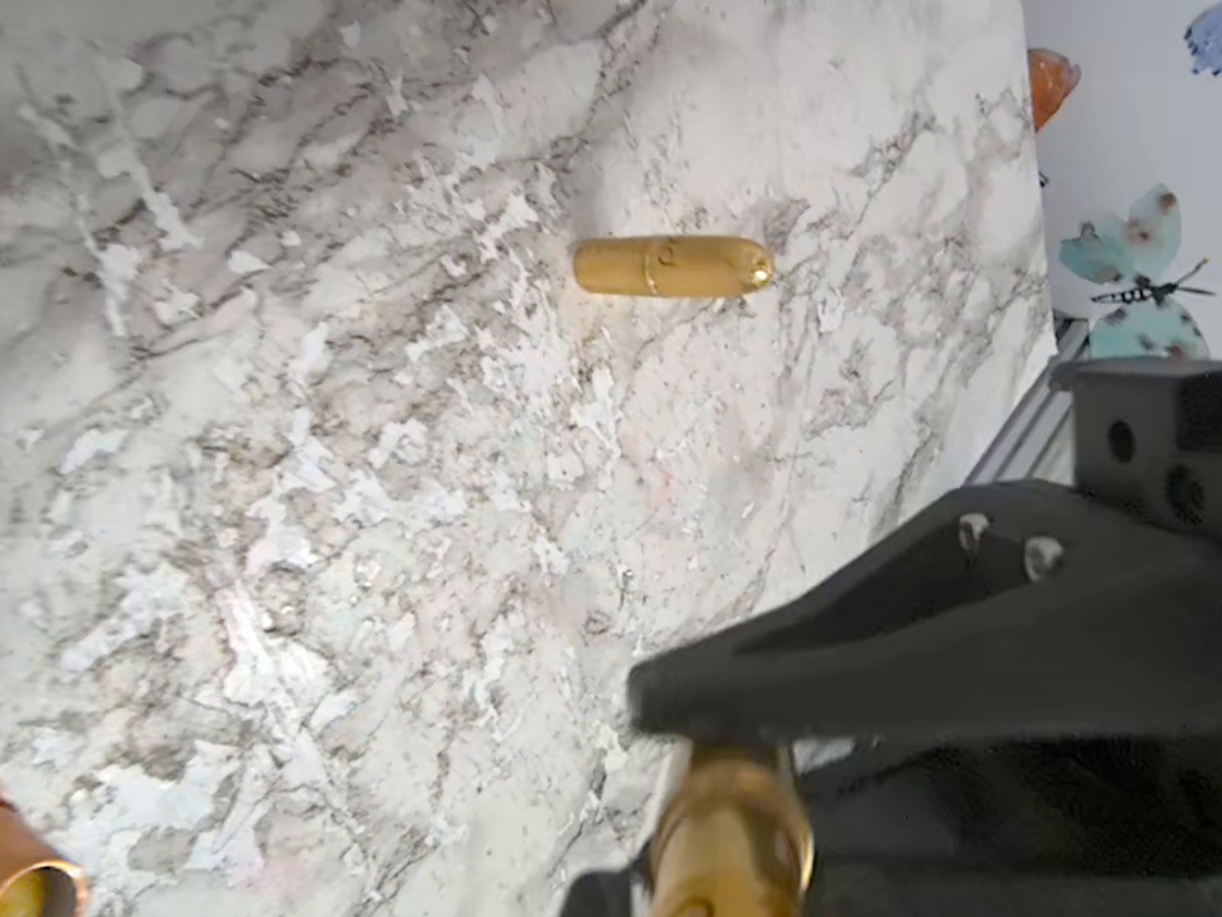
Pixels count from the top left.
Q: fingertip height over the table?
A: 0.189 m
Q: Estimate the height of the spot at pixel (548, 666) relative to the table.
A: 0.000 m
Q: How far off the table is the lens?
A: 0.244 m
